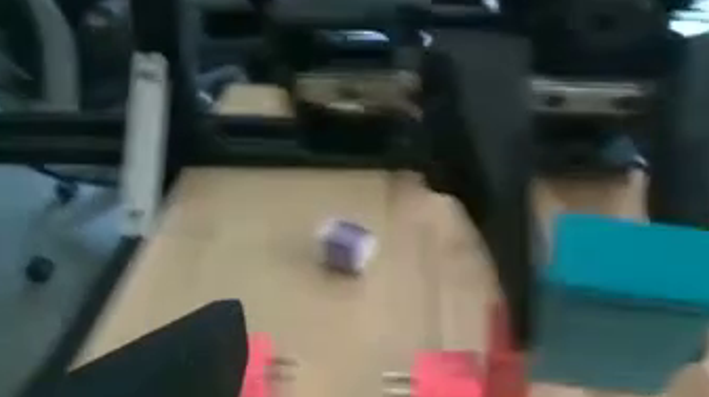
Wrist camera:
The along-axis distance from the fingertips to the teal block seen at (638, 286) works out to 0.016 meters.
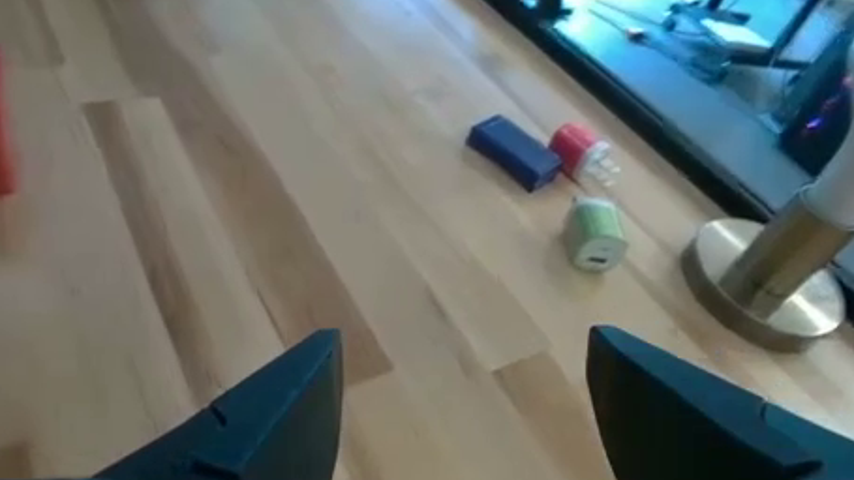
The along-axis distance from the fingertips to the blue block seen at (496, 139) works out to 0.325 meters.
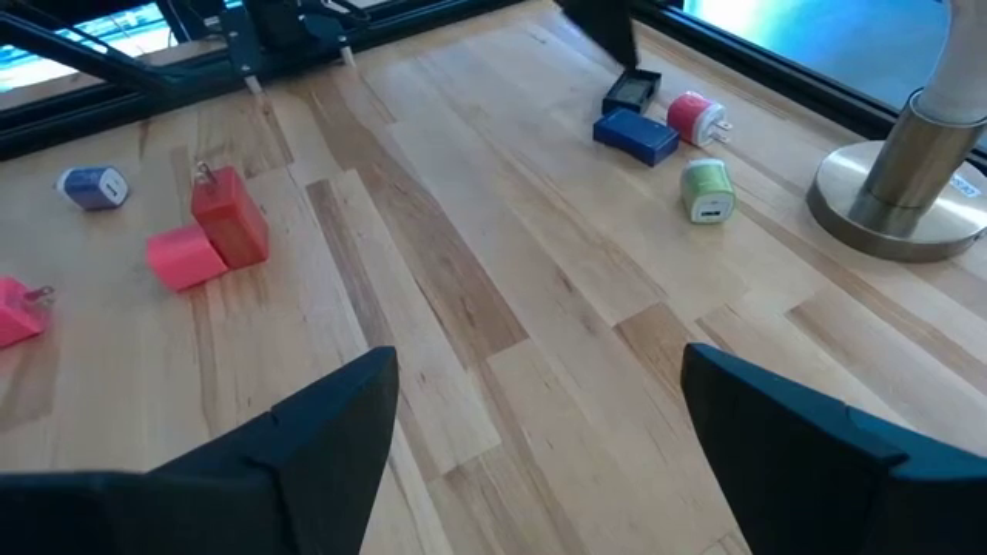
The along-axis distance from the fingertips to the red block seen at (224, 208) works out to 0.225 meters.
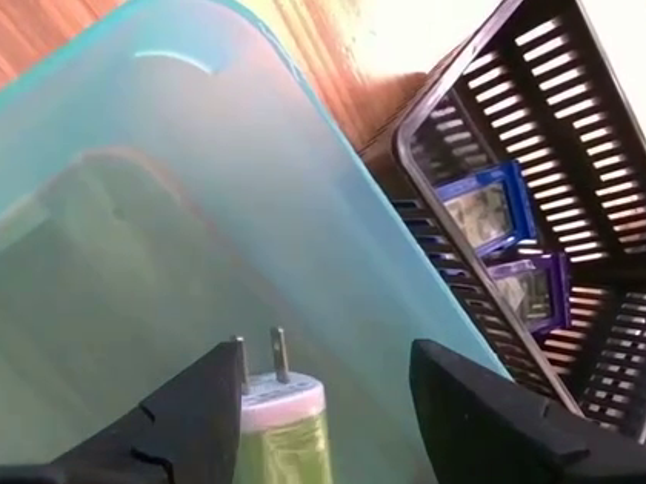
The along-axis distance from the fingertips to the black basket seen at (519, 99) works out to 0.120 meters.
